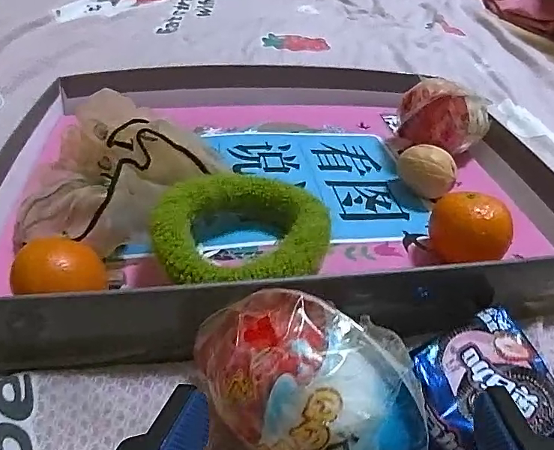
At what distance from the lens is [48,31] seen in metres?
0.447

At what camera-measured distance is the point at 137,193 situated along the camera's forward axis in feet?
0.598

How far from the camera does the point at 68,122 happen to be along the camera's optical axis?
305mm

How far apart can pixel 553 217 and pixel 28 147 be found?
1.024 ft

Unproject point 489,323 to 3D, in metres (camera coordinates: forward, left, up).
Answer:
(0.156, -0.078, -0.036)

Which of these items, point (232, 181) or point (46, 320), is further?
point (232, 181)

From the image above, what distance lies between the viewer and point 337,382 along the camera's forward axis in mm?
110

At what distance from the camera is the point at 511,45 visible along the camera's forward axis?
575 millimetres

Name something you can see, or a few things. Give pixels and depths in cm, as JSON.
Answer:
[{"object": "wrapped toy egg", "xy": [312, 391], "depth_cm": 10.8}]

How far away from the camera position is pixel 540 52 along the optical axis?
0.651 metres

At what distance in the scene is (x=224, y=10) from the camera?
0.543 m

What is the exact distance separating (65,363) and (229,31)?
0.425 meters

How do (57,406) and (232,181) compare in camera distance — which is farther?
(232,181)

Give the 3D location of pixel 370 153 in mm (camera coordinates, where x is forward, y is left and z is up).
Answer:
(291, -59, 46)

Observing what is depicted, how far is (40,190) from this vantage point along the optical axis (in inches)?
7.85

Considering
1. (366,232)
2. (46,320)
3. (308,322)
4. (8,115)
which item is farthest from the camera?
(8,115)

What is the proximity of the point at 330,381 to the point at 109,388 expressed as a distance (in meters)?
0.086

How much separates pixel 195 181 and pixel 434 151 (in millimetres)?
128
